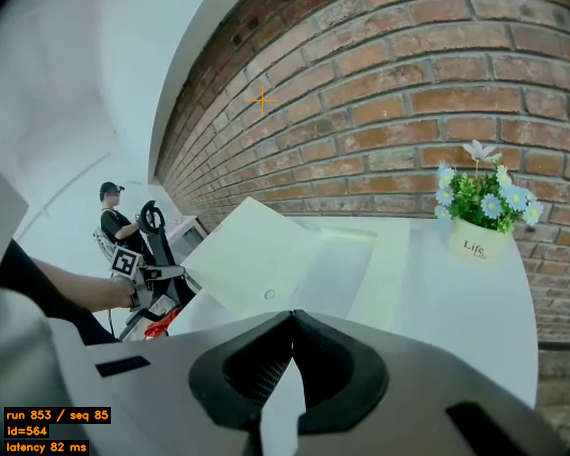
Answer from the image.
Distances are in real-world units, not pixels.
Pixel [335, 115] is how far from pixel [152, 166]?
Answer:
1.836 m
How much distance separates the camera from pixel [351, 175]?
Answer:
0.417 m
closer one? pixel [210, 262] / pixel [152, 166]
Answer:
pixel [210, 262]
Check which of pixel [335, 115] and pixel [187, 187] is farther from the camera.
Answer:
pixel [187, 187]
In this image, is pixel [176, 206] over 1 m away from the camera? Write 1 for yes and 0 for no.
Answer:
1
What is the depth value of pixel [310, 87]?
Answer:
0.325 m
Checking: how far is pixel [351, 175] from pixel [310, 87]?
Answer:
0.251 m
